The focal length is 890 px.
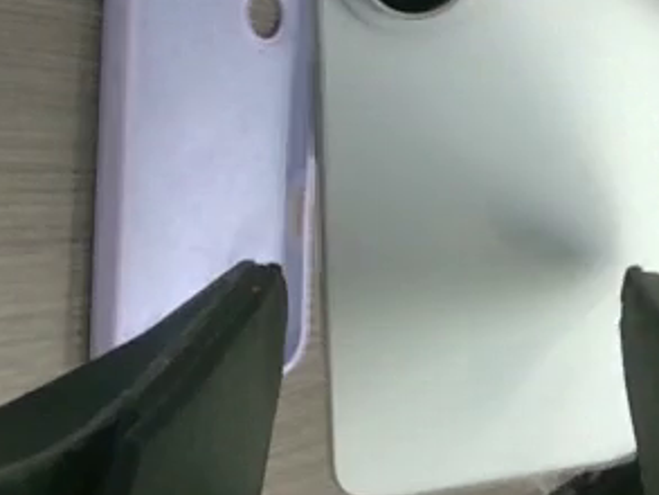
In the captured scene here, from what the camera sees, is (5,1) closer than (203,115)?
Yes

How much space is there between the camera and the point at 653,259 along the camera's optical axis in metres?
0.143

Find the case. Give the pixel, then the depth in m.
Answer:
(199, 120), 0.269 m

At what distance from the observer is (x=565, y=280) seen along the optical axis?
0.478ft

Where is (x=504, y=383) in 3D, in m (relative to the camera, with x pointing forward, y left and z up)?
(0.159, -0.032, -0.024)

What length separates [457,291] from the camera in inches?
5.74

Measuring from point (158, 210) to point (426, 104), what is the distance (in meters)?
0.153

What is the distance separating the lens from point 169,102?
26.0 centimetres

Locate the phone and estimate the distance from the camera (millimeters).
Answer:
(536,75), 122 millimeters

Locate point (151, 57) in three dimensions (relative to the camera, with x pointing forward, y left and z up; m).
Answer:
(0.252, 0.049, 0.053)

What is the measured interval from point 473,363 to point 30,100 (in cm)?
13.7

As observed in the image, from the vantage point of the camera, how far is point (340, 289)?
14.5cm

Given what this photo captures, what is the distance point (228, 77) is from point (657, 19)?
0.178m

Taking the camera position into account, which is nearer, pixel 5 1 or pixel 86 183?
pixel 5 1

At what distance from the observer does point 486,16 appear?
0.380ft

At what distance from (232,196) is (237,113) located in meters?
0.026

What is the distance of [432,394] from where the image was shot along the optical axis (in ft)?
0.523

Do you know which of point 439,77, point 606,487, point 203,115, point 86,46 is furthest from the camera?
point 606,487

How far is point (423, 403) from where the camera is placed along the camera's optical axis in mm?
161
